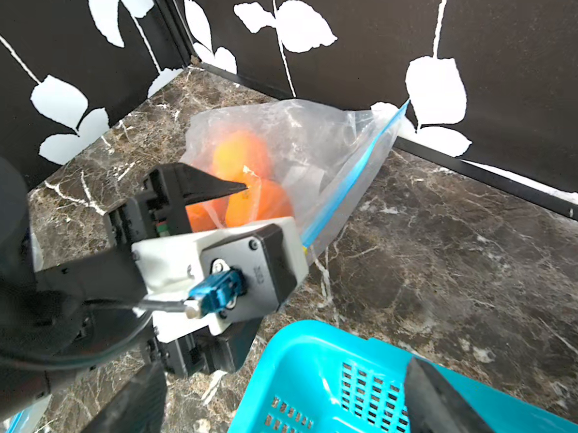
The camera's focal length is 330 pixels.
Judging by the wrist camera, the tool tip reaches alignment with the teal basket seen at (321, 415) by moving down.
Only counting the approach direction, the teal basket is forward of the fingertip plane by 104 millimeters.
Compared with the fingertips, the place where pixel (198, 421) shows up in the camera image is lower.
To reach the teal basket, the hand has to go right.
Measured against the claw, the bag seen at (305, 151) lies right.
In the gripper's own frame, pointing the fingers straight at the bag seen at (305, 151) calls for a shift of 33 millimeters right and 73 millimeters down.
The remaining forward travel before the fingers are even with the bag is 383 millimeters.
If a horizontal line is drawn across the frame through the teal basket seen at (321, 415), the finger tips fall above it.
